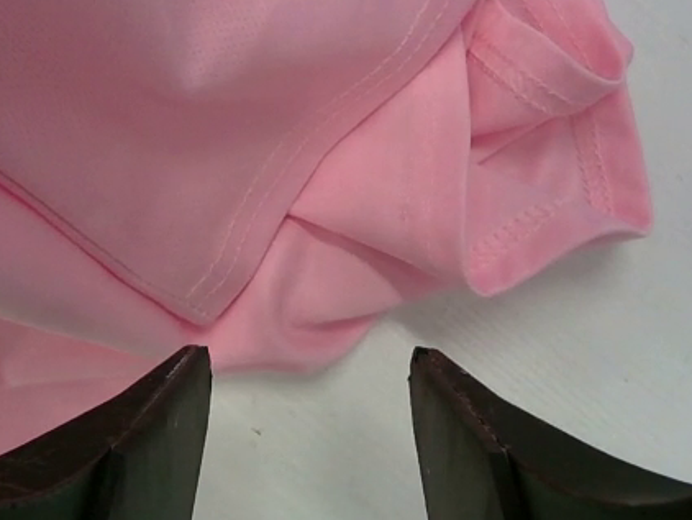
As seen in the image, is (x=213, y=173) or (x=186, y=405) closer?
(x=186, y=405)

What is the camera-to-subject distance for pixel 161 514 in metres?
0.102

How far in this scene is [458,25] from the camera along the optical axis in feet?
0.717

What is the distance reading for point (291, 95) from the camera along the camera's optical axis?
207 millimetres

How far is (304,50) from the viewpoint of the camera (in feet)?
0.672

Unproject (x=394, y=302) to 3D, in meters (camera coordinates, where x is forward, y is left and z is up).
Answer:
(0.209, -0.015, -0.014)

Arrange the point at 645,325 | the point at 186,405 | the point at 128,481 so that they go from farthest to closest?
the point at 645,325 → the point at 186,405 → the point at 128,481

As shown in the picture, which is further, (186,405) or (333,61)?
(333,61)

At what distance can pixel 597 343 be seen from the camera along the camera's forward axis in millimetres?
218

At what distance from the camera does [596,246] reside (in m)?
0.220

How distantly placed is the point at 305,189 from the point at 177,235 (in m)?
0.043

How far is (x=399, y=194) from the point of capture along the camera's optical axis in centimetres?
20.9

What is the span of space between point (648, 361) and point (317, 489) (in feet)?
0.387

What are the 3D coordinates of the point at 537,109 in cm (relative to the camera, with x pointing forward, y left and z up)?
(21.5, -6.2, 4.9)

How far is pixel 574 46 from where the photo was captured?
0.224 meters

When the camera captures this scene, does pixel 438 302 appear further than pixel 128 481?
Yes

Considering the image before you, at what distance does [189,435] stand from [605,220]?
0.141 meters

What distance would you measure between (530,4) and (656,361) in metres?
0.128

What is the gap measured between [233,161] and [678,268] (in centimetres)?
15.3

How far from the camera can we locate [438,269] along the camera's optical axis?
7.96 inches

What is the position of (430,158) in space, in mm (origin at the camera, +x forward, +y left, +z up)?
(211, -27, 33)

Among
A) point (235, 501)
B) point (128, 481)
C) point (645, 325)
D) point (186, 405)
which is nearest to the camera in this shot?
point (128, 481)
